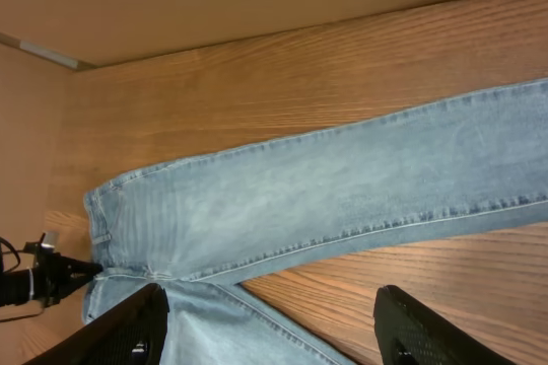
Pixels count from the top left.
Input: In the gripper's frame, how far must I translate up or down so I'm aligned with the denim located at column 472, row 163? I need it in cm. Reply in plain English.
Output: For the arm to point straight at the denim located at column 472, row 163, its up/down shift in the tool frame is 6.7 cm down.
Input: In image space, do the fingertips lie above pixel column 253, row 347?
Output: Yes.
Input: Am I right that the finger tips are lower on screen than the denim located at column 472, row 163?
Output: Yes.
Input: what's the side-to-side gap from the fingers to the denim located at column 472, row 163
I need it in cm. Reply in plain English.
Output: For the fingers to line up with the denim located at column 472, row 163, the hand should shift 23.2 cm to the right.
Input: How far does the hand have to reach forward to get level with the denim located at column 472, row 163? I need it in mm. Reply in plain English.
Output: Projected onto the approach axis, the distance from the fingertips to the denim located at column 472, row 163 comes to 282 mm.
